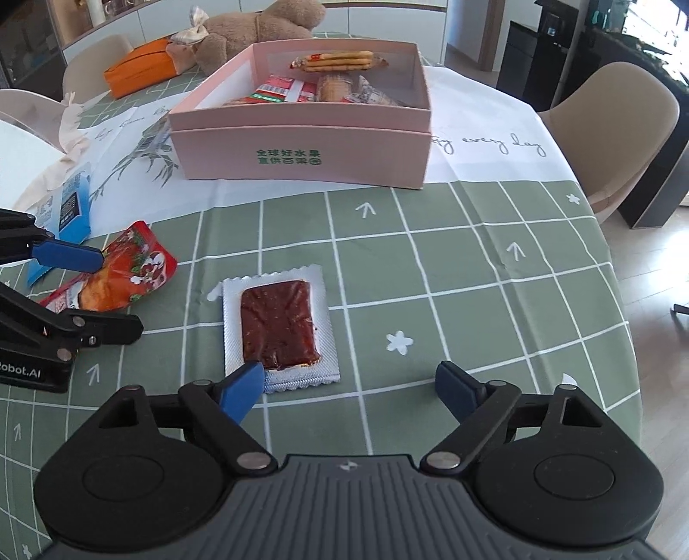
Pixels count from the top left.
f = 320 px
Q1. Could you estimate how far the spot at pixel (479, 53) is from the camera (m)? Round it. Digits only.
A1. 2.24

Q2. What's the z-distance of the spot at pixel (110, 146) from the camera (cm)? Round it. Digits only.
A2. 30

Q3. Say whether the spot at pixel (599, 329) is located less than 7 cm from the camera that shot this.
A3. No.

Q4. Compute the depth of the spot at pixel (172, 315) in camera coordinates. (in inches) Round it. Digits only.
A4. 7

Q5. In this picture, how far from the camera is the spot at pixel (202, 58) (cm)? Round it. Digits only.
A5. 37

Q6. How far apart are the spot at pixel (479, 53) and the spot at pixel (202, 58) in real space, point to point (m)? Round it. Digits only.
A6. 3.03

